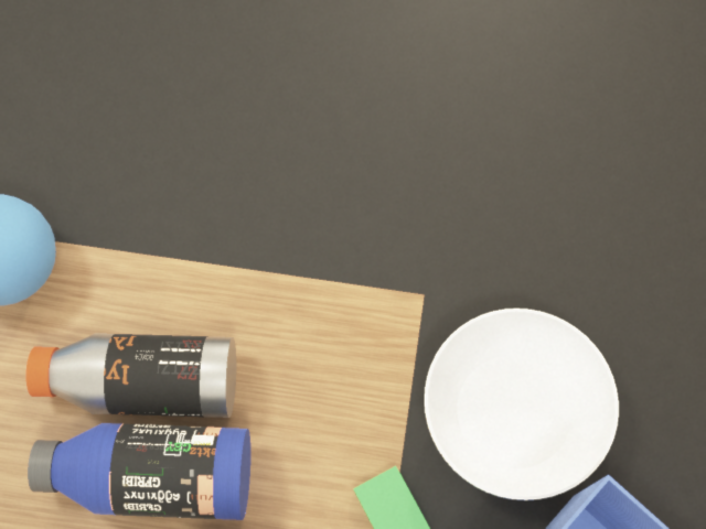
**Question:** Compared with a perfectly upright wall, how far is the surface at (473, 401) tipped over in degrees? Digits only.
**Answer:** 90

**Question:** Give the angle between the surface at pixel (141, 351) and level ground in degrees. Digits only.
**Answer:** 23

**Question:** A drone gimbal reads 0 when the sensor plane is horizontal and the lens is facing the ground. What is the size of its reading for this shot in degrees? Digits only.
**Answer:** 19

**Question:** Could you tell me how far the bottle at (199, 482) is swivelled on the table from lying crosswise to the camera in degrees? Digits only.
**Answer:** 2

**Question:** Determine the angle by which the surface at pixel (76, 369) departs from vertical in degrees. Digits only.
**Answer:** 63

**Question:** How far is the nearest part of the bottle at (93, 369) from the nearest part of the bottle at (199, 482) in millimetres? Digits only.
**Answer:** 7

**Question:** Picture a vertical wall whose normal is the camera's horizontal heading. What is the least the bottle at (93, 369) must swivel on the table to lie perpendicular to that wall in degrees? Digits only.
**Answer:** 87

